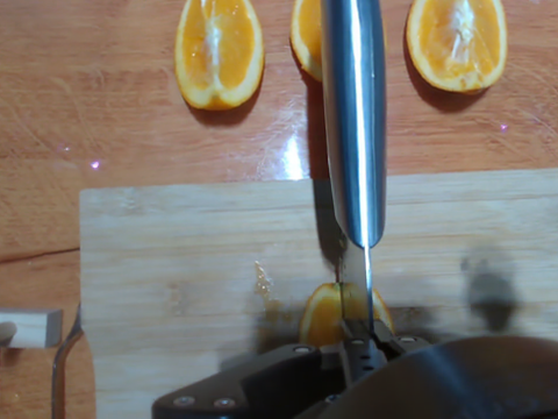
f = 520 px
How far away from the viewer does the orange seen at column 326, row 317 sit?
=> 273 millimetres
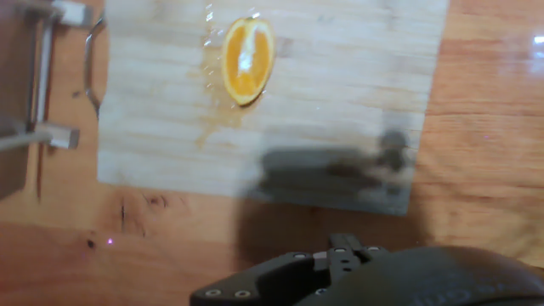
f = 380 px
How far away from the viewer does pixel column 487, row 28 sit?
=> 287 millimetres
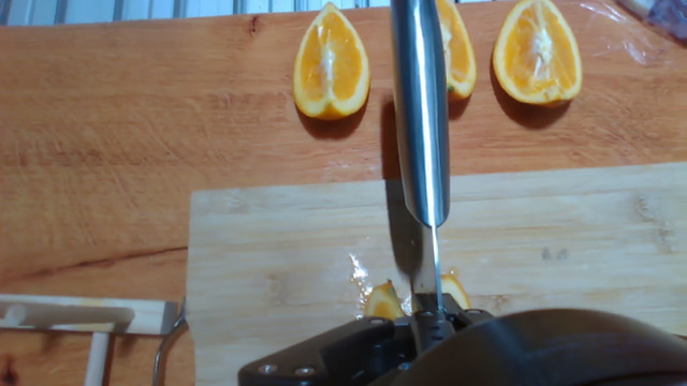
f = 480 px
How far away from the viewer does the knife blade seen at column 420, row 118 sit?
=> 202 millimetres
